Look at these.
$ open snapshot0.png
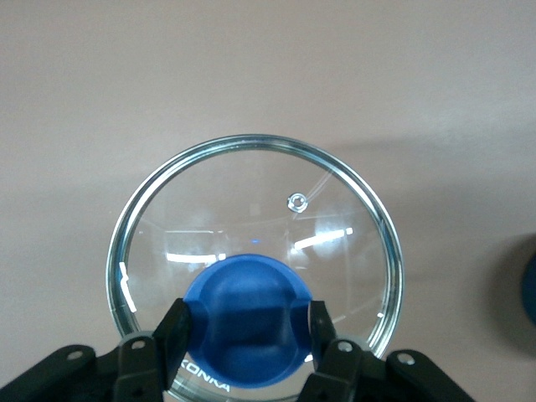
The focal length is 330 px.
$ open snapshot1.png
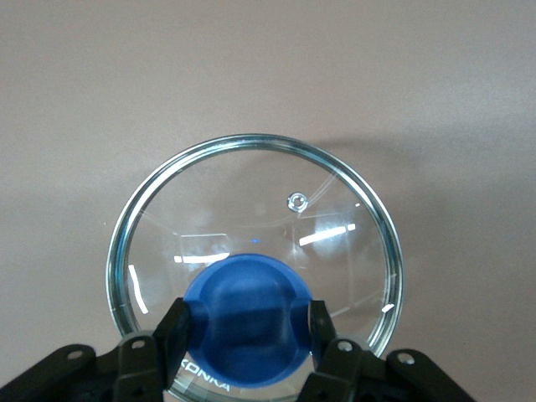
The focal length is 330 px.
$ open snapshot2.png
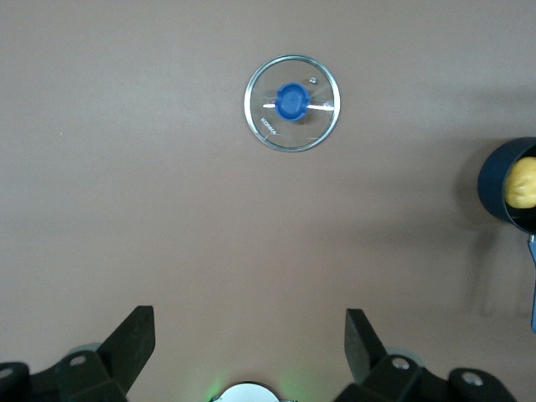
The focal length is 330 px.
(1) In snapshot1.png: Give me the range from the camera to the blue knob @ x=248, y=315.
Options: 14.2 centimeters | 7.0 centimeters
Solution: 14.2 centimeters
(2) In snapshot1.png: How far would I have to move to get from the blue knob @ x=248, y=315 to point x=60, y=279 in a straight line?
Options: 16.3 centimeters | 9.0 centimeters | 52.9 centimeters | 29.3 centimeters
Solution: 29.3 centimeters
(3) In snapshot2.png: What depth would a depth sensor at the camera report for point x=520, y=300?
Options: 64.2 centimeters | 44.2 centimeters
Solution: 64.2 centimeters
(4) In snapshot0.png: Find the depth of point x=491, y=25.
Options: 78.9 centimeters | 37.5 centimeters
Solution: 37.5 centimeters
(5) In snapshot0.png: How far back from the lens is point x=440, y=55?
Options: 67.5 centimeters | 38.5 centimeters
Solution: 38.5 centimeters
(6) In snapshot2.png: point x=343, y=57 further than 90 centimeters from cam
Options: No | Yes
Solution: No
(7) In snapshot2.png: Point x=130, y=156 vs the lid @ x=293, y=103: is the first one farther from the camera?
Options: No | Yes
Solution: Yes
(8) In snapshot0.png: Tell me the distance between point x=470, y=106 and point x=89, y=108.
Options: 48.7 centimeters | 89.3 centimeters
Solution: 48.7 centimeters
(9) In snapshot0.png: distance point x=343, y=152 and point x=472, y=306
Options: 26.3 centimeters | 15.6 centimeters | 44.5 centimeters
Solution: 26.3 centimeters
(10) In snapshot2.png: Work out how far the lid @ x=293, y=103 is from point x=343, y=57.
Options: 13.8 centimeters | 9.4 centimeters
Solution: 13.8 centimeters
